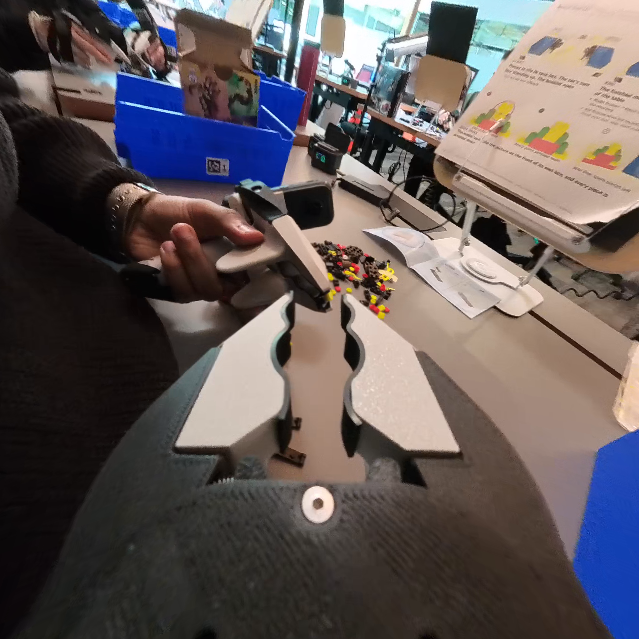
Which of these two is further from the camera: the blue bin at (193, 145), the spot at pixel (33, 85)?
The spot at pixel (33, 85)
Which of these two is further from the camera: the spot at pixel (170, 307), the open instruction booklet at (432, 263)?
The open instruction booklet at (432, 263)
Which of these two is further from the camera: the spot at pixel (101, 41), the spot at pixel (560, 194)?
The spot at pixel (101, 41)
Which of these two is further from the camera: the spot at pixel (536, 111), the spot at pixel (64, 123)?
The spot at pixel (536, 111)
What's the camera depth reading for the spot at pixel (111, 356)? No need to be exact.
About 7 inches
